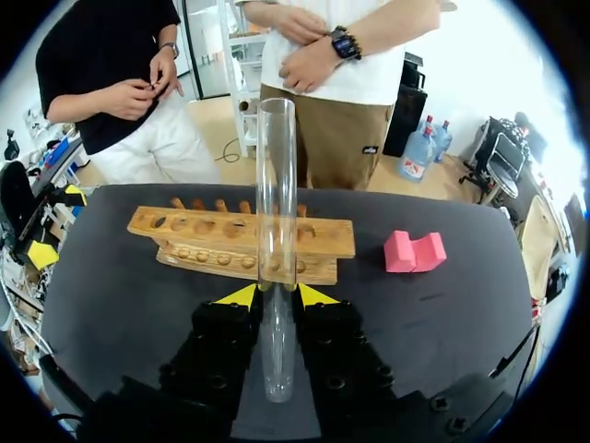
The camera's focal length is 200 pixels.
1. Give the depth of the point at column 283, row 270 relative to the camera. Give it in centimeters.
9.8 cm
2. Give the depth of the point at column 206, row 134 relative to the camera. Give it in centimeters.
192.1 cm
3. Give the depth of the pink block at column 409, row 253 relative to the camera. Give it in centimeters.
19.7 cm
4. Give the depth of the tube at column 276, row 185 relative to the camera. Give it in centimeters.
10.0 cm
